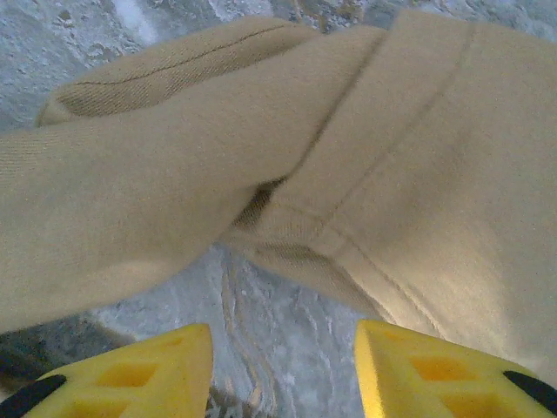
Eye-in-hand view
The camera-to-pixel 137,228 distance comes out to 11.1 cm.
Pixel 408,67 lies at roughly 11.0 cm from the camera.
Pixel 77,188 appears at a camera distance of 11.4 cm.
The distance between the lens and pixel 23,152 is 12.4 cm.
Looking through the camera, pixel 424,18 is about 11.3 cm away.
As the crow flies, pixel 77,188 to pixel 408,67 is 11.7 cm.
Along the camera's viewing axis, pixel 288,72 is 11.1 cm out.
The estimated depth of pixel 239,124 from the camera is 10.8 cm.
